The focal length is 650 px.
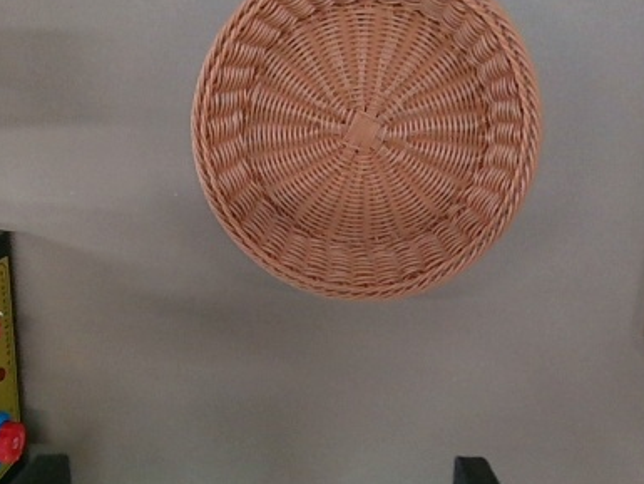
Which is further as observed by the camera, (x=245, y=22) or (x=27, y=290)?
(x=27, y=290)

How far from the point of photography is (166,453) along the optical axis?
0.71 meters

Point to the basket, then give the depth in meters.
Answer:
(278, 208), 0.614 meters

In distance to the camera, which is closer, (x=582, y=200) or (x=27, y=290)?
(x=582, y=200)

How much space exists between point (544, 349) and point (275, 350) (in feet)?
0.90

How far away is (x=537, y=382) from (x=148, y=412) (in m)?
0.41

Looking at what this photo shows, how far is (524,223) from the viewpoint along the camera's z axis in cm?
61.8

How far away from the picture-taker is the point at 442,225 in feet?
1.97

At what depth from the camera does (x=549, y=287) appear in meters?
0.63

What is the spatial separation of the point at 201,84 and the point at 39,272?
278 mm

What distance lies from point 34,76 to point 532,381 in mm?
573

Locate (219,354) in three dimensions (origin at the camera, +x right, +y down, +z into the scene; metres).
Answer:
(-0.107, 0.118, 0.676)

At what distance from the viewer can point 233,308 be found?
2.171 ft

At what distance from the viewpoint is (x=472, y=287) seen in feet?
2.09

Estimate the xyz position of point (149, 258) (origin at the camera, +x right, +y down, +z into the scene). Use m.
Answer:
(-0.174, 0.017, 0.653)

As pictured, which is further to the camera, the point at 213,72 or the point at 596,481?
the point at 596,481

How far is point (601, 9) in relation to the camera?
0.56m

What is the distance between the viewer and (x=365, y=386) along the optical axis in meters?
0.68
